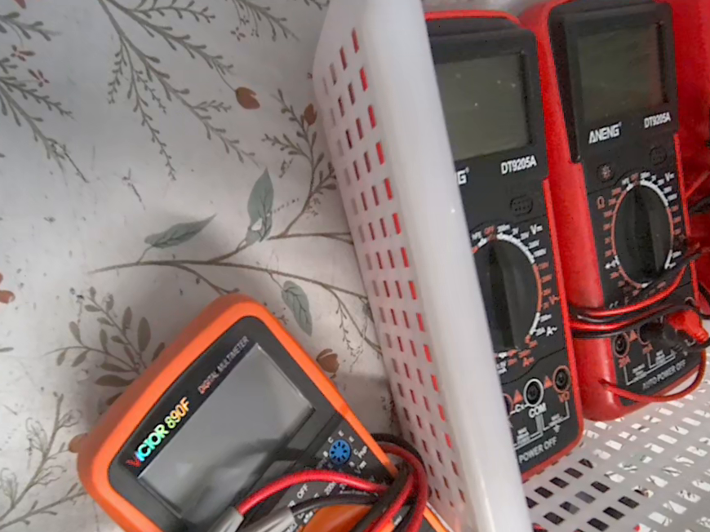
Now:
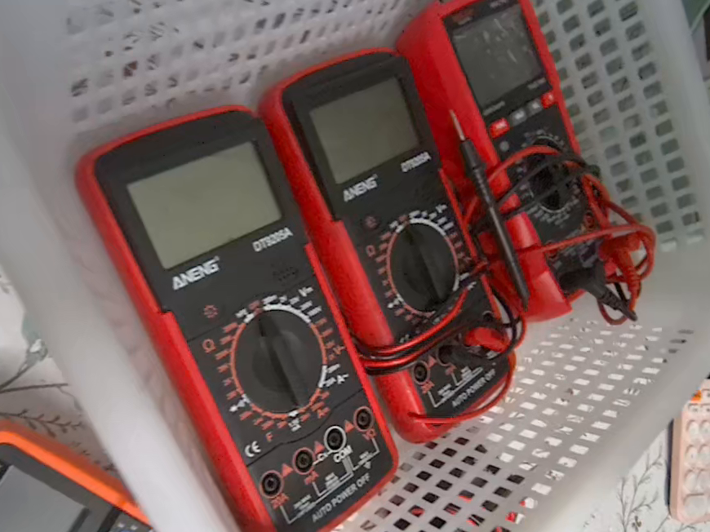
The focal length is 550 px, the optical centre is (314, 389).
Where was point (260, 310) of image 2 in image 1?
[493, 237]
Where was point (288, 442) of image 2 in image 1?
hidden
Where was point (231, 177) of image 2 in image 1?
[494, 87]
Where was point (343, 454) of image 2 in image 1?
[538, 411]
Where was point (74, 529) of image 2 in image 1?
[300, 424]
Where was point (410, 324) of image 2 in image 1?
[621, 291]
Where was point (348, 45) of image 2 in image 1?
out of view
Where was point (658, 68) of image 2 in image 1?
out of view
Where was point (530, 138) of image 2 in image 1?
out of view
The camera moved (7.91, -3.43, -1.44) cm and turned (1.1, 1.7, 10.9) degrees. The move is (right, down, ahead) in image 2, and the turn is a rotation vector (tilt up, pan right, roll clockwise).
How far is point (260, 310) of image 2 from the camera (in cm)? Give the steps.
Match in image 1: (493, 237)
Lens distortion: small, but non-square pixels can throw off triangulation
Depth by eye ~ 24.5 cm
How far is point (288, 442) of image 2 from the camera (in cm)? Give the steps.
Match in image 1: hidden, so can't triangulate
Depth by eye ~ 25.0 cm
